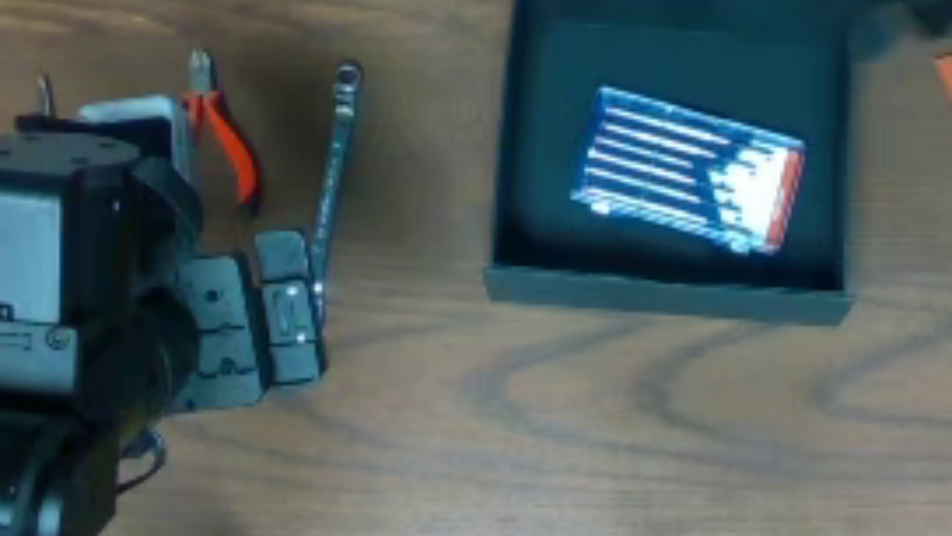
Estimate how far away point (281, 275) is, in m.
0.677
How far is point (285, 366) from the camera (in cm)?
67.8
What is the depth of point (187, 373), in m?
0.652
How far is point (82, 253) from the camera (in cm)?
54.5
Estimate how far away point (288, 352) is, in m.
0.676
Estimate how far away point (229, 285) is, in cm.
65.1
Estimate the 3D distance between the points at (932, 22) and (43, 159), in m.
0.324
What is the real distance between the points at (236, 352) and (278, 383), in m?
0.031
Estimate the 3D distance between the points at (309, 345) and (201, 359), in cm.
4.5
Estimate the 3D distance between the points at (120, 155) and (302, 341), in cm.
14.9
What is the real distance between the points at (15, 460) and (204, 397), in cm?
17.8
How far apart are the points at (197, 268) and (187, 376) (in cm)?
4.6
